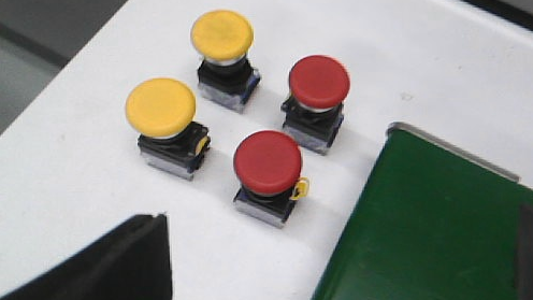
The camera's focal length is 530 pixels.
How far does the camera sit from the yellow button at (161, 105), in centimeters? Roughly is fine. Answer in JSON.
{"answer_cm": 30}
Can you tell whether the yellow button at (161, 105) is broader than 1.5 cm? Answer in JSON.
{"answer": true}
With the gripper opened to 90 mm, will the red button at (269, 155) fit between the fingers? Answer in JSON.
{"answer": true}
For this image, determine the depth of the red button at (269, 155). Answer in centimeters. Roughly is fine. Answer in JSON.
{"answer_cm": 29}
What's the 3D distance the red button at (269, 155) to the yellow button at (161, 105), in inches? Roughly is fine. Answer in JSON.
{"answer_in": 3}
